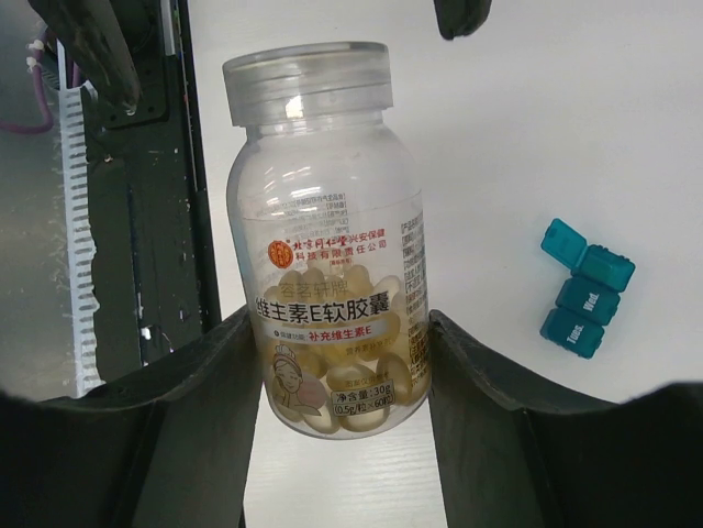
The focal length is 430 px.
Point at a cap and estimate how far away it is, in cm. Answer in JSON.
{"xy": [309, 81], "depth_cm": 8.8}
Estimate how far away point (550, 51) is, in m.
0.389
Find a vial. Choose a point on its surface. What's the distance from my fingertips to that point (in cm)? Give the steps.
Where the fingertips would meet: at (345, 315), depth ≈ 14.9 cm
Vial: at (325, 200), depth ≈ 9.5 cm
Ahead = object depth − fingertip depth = 9.5 − 14.9 = -5.4 cm
Right of the fingertips ≈ -0.3 cm
Down from the fingertips ≈ -3.2 cm
Distance = √(ahead² + right² + down²) = √((-5.4)² + (-0.3)² + (-3.2)²) = 6.3 cm
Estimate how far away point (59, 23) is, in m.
0.082
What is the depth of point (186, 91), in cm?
42.6
